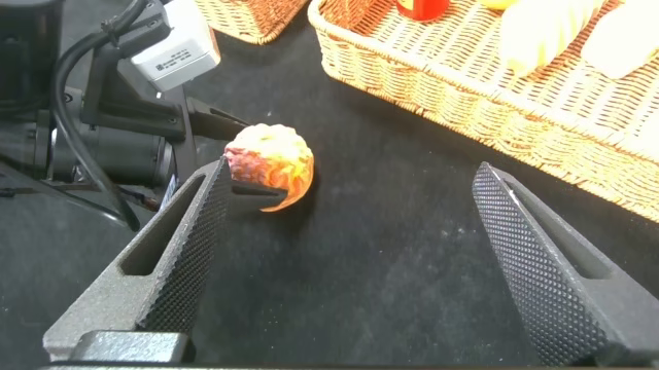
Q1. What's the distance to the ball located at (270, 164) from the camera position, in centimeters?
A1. 26.6

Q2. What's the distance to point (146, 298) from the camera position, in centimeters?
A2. 7.3

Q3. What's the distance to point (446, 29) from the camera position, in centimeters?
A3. 35.2

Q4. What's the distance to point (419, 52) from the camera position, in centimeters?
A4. 34.6

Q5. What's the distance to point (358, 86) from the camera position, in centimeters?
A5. 34.2

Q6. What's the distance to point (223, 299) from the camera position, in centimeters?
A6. 28.3

